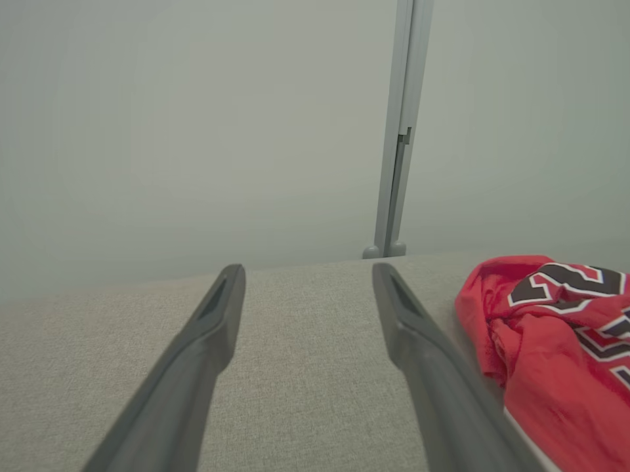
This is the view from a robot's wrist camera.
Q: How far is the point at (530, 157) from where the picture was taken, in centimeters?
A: 74.7 cm.
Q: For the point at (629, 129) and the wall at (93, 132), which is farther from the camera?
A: The point at (629, 129).
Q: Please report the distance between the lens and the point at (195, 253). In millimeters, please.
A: 674 mm.
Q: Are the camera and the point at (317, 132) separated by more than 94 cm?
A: No.
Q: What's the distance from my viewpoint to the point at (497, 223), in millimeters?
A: 806 mm.
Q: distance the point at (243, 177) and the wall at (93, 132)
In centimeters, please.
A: 26.3 cm.
